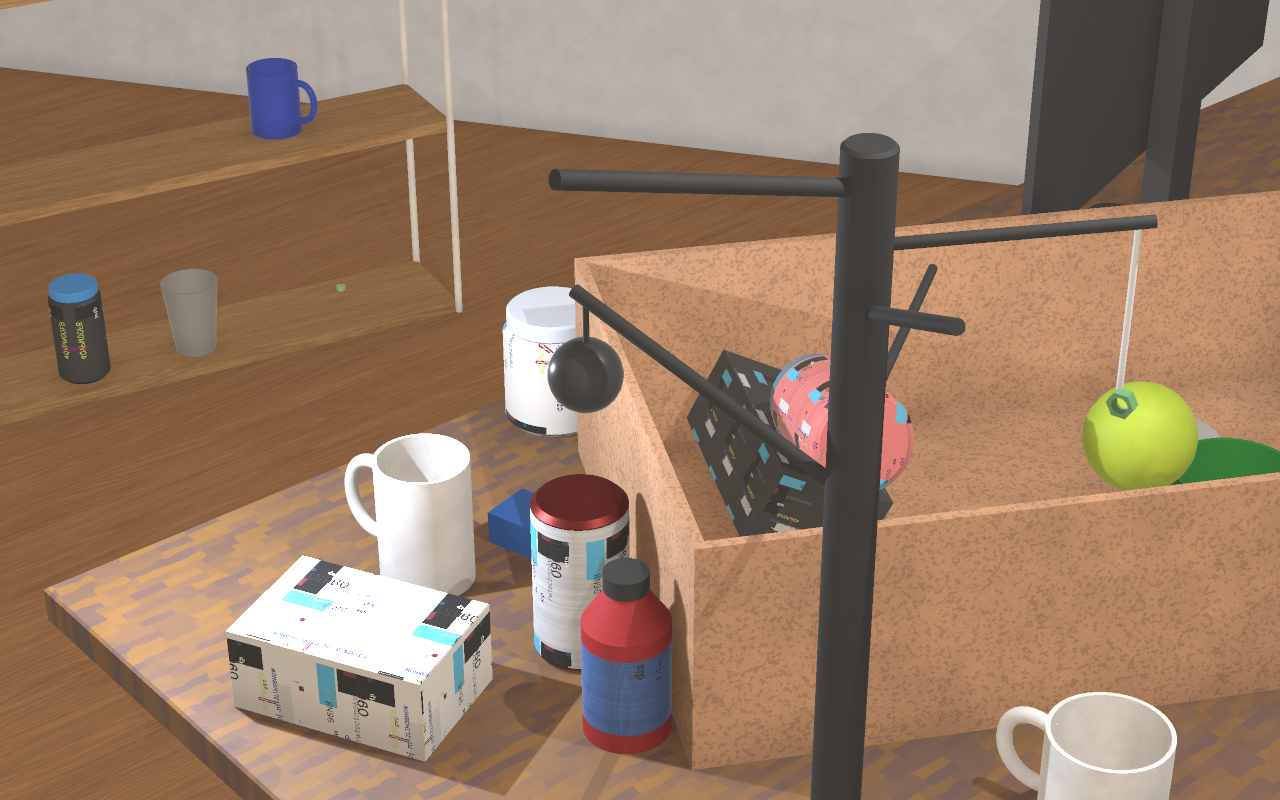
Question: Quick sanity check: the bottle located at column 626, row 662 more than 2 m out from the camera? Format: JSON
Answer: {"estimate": false}

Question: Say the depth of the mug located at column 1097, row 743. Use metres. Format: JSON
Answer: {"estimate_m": 1.4}

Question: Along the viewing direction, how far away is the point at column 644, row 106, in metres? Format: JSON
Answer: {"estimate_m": 4.0}

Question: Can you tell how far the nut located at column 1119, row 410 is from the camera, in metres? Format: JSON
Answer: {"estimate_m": 1.1}

